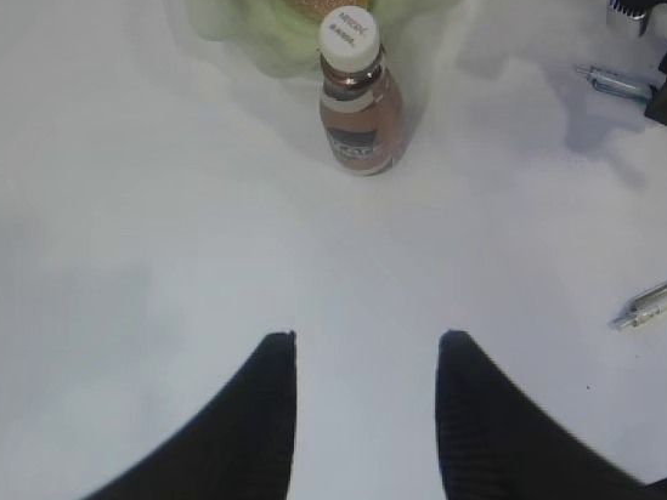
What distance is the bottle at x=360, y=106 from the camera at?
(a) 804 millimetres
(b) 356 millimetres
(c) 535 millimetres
(b)
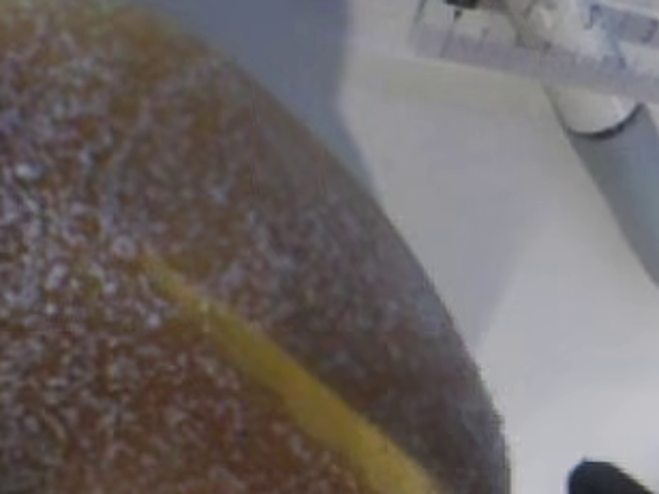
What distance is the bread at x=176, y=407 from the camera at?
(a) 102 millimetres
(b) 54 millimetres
(a)
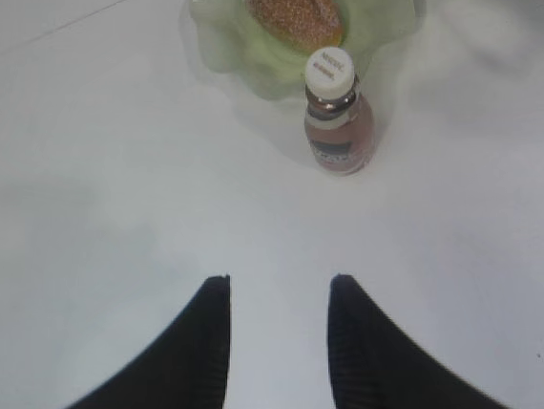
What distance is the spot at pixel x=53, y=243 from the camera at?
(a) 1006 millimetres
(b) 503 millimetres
(b)
